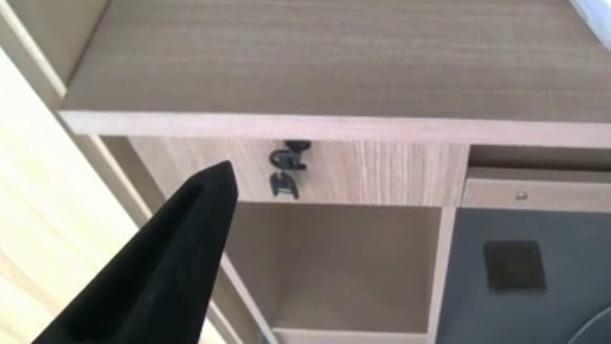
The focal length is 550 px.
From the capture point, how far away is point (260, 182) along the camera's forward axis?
52.2 centimetres

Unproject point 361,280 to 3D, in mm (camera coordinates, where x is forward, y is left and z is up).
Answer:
(979, -99, -196)

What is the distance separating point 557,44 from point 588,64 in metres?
0.03

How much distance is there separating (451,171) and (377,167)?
0.07 m

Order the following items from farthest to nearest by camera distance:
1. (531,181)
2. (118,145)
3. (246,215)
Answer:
(246,215)
(118,145)
(531,181)

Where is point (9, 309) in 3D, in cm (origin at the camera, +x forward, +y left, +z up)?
(87.1, 42.5, -20.2)

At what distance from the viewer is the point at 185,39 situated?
48.7 cm

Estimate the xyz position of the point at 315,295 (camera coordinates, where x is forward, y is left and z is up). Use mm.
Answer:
(972, -19, -219)

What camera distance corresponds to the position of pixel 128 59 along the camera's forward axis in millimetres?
480

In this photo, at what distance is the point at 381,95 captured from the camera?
1.398ft

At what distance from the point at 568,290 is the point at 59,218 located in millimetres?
885

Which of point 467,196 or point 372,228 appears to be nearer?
point 467,196

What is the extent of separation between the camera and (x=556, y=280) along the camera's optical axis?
40.80 inches

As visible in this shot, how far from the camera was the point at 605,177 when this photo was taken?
1.554ft

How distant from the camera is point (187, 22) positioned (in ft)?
1.64

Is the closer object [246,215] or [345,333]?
[246,215]

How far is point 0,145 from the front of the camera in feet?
1.69

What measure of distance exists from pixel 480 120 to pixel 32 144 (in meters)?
0.37

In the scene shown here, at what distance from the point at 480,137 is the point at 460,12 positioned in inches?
5.01

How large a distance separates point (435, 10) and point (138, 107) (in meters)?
0.25

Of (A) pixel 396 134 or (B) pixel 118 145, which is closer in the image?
(A) pixel 396 134

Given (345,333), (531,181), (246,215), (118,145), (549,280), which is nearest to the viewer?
(531,181)

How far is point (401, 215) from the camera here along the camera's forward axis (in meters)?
1.05
